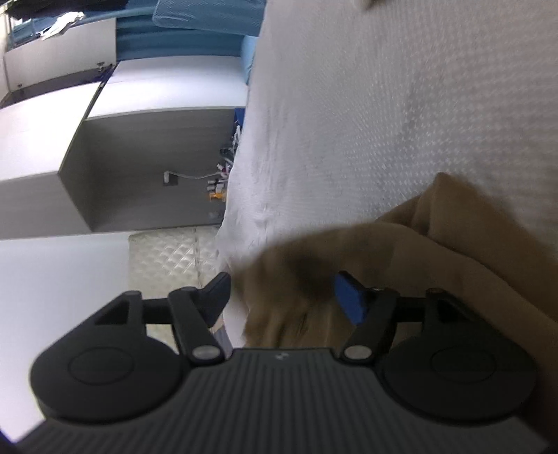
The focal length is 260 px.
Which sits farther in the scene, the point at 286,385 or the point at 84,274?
the point at 84,274

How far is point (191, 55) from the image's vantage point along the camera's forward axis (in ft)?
4.865

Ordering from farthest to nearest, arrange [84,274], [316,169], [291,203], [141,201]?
[141,201] > [84,274] > [291,203] > [316,169]

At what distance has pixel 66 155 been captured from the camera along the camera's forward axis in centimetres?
82.7

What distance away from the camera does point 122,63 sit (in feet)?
4.269

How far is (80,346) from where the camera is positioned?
0.047m

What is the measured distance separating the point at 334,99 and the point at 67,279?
1.456m

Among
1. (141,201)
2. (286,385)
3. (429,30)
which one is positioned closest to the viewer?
(286,385)

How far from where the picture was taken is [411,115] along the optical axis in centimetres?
14.3

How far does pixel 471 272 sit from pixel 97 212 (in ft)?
5.021

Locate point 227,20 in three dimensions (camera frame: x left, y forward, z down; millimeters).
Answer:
(250, 935, -892)

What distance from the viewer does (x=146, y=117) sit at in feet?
3.711

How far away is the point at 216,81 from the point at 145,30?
81.2cm

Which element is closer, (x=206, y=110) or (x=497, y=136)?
(x=497, y=136)

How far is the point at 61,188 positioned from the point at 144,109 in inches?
21.42

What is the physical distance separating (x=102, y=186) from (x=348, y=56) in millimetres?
1507

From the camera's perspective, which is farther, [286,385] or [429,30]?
[429,30]

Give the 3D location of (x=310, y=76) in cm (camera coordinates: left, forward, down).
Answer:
(-3.4, 27.4, -16.2)

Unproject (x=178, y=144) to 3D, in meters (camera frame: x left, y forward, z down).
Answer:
(0.568, 1.326, -0.387)

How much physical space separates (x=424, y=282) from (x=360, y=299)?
36 mm

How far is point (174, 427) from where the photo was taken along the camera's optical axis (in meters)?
0.034

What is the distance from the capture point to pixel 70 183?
882 millimetres

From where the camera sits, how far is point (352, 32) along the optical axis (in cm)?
18.3
